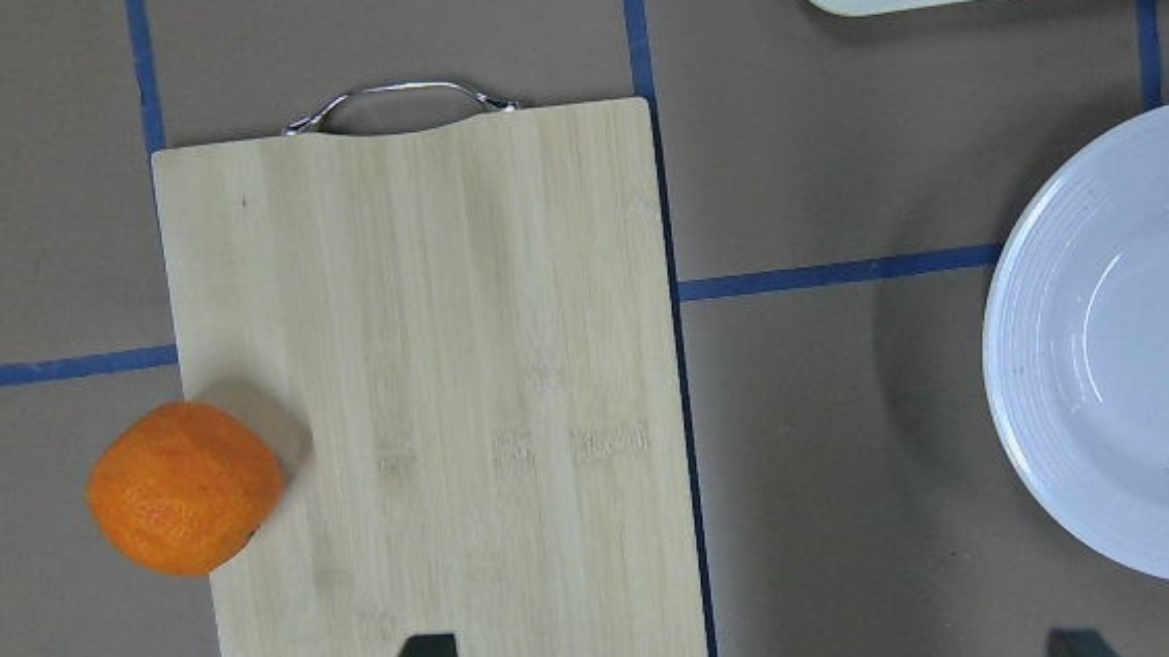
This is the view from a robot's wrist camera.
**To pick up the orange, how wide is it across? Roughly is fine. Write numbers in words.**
seventy-one millimetres

